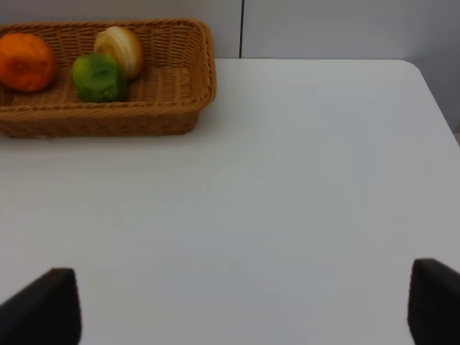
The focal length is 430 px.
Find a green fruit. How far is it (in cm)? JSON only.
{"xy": [98, 75], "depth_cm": 52.3}
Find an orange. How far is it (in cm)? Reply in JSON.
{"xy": [27, 61], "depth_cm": 53.7}
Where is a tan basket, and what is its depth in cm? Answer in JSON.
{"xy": [176, 86], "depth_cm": 61.1}
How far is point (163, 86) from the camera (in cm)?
61.1
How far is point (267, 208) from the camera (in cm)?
47.7
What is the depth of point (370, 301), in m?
0.404
